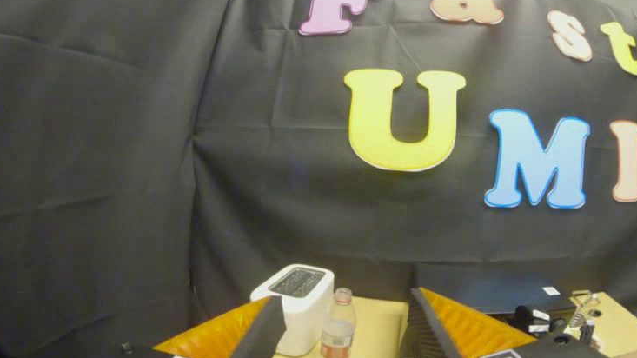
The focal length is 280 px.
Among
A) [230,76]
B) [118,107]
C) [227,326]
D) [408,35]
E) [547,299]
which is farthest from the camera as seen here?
[230,76]

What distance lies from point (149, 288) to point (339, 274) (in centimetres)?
59.3

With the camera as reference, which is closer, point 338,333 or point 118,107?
point 338,333

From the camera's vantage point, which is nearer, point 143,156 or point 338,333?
point 338,333

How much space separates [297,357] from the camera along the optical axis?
19.63 inches

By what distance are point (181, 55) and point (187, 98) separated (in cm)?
17.2

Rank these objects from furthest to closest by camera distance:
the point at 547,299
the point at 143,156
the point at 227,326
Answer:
the point at 143,156 > the point at 547,299 > the point at 227,326

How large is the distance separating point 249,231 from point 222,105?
0.490 meters

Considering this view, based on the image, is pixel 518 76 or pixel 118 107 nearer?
pixel 118 107

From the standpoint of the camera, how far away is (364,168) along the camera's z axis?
2.538ft

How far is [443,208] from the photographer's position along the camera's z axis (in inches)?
28.24

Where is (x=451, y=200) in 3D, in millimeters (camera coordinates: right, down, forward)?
(370, 70, 711)

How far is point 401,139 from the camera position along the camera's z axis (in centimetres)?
76.9

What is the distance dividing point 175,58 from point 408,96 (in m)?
0.748

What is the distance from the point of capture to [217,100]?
2.874 feet

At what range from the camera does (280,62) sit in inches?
34.23

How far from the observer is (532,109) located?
647 millimetres

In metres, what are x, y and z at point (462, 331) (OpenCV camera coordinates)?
(0.059, 0.074, 0.089)

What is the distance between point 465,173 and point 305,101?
539mm

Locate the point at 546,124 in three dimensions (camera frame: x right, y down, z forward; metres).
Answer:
(0.700, -0.188, 0.630)

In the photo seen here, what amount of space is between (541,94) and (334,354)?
1.001m

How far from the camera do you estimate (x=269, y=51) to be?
0.878 metres

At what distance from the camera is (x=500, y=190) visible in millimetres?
668
